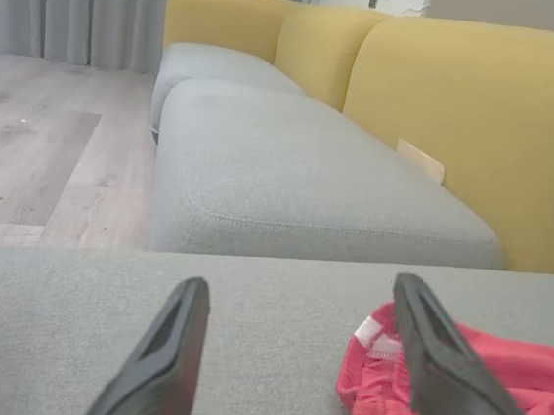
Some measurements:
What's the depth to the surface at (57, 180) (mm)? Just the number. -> 1516
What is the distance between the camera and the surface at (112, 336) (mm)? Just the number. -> 315
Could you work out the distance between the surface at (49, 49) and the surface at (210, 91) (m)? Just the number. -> 2.646
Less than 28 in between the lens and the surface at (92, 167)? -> No.
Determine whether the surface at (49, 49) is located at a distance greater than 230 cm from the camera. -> Yes.
